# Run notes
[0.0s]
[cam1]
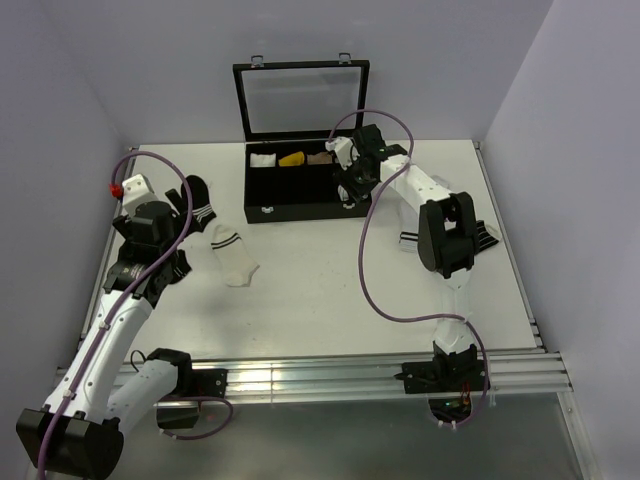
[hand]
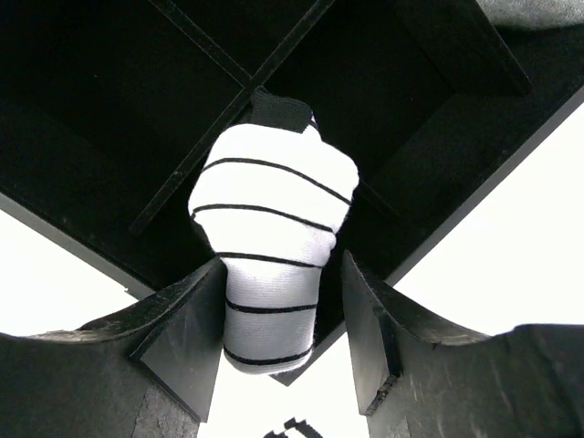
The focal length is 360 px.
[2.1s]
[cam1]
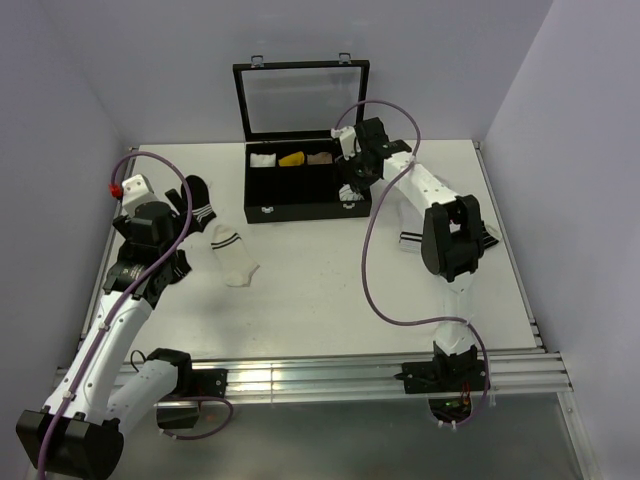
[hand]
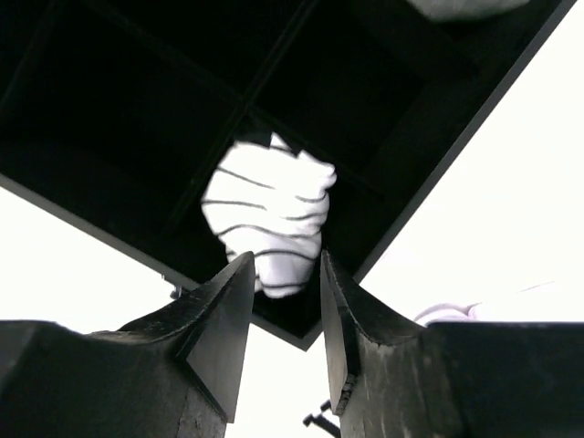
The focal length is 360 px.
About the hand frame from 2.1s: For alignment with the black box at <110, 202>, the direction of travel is left.
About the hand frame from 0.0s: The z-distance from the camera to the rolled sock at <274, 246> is 112 mm.
